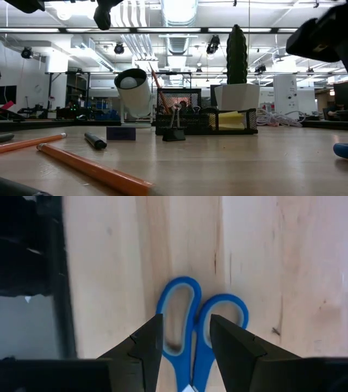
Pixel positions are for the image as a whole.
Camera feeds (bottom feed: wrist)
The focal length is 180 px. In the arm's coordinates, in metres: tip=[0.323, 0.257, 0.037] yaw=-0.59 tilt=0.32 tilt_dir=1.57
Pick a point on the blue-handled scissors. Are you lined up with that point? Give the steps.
Blue-handled scissors: pixel (200, 343)
Spot straight below the gripper: (193, 312)
Offset right in the picture ≈ 0.006 m
Offset up in the picture ≈ -0.025 m
Picture right, in the arm's axes = (cos(yaw), sin(yaw)) = (cos(-0.59), sin(-0.59)) = (0.831, -0.556)
Picture up, in the arm's axes = (-sin(yaw), cos(yaw)) = (0.556, 0.831)
Move = offset right × picture right + offset up × picture up = 0.006 × (0.831, -0.556) + (-0.025) × (0.556, 0.831) = (-0.009, -0.024) m
Goal = tip + move = (0.323, 0.257) + (-0.009, -0.024) = (0.314, 0.233) m
Length of the move = √((-0.009)² + (-0.024)²) = 0.026 m
Lined up (within 0.02 m)? 0.026 ≥ 0.02, so no
